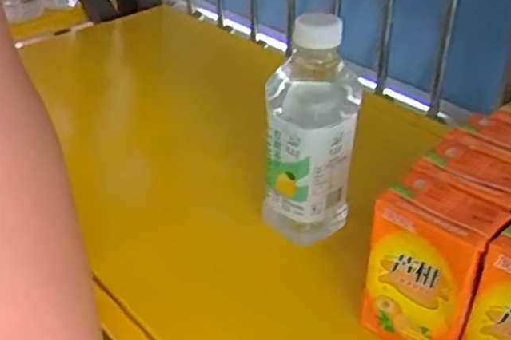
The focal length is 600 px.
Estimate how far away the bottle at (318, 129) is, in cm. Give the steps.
Edges: (316, 12), (310, 243)
Actual size ≈ 17.3 cm
Size in the image = sqrt((316 - 310)^2 + (243 - 12)^2) = 231 px
Distance = focal length * actual size / size in the image = 600 * 17.3 / 231 = 44.9 cm
